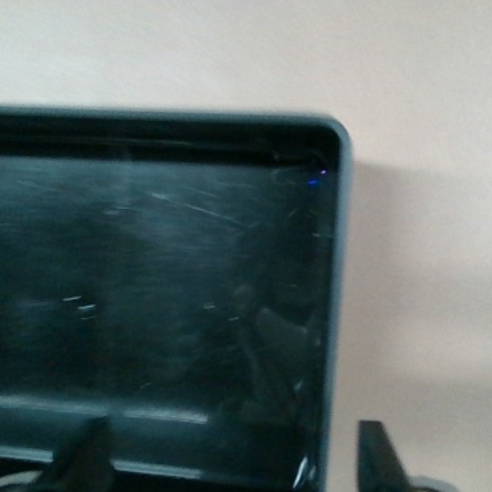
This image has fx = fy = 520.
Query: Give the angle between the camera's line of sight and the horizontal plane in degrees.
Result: 78
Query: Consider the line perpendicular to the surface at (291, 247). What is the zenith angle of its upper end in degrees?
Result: 4
